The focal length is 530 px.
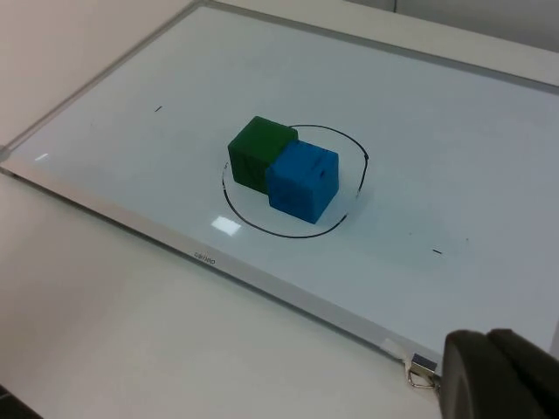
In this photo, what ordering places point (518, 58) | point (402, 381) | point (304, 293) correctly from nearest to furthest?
point (402, 381) < point (304, 293) < point (518, 58)

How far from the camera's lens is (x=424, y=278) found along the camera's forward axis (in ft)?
1.475

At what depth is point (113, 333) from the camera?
17.34 inches

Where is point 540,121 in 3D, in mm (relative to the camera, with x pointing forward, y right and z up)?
(566, 275, 109)

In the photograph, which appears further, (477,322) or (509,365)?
(477,322)

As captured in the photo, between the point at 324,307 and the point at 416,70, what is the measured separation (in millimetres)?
348

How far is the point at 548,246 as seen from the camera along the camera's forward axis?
46.3cm

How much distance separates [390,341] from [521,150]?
26.0 centimetres

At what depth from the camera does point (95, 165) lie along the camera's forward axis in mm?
573

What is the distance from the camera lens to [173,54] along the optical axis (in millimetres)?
706

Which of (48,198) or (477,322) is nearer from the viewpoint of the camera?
(477,322)

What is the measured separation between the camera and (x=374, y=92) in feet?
2.029

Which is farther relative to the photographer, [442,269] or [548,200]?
[548,200]

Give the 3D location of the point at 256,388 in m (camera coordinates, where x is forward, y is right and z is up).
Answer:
(0.400, -0.017, -0.122)

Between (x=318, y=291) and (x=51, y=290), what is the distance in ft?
0.772

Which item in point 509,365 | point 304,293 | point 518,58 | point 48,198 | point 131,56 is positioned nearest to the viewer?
point 509,365

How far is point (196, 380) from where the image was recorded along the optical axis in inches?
16.04

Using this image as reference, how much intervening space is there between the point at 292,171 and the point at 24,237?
267mm

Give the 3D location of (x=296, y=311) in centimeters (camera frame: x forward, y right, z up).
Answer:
(44.2, 1.5, -7.2)

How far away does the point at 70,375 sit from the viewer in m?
0.418

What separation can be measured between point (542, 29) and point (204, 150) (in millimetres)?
474

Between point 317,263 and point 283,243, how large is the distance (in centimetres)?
3.8

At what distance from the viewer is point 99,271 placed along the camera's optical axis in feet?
1.584
